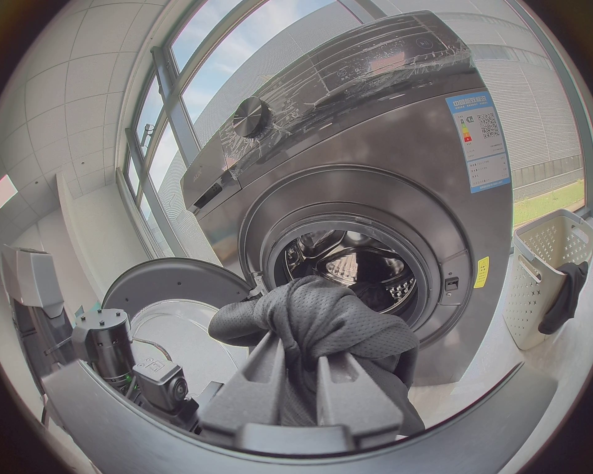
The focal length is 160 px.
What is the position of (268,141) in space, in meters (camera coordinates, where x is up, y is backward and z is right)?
(0.132, -0.200, -0.039)

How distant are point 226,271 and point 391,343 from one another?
0.35 meters

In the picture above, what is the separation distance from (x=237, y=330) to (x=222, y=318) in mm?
14

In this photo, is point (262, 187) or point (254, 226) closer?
point (262, 187)

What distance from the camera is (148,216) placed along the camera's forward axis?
229.5 centimetres

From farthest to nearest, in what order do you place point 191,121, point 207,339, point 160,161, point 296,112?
1. point 160,161
2. point 191,121
3. point 207,339
4. point 296,112

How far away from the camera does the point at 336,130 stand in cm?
16.4

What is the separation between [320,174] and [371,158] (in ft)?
0.22

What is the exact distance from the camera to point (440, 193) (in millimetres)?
144

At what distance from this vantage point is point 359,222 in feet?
0.69

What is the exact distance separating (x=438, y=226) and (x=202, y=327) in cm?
43.0

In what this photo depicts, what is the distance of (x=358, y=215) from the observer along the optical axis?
0.21m

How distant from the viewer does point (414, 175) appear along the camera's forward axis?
15.1 cm

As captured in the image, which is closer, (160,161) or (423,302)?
(423,302)

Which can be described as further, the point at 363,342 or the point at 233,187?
the point at 233,187

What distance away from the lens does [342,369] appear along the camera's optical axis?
0.181 ft

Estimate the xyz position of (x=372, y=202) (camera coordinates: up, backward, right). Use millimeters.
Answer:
(45, -194, 97)

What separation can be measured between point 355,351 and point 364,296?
44.3 centimetres

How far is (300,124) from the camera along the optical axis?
0.570 ft

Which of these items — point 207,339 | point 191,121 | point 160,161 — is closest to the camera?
point 207,339

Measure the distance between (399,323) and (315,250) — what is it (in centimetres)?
57.3

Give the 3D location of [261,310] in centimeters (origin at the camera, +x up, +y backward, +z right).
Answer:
(-3.8, -7.8, -1.8)

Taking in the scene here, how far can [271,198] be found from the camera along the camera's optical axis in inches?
9.95
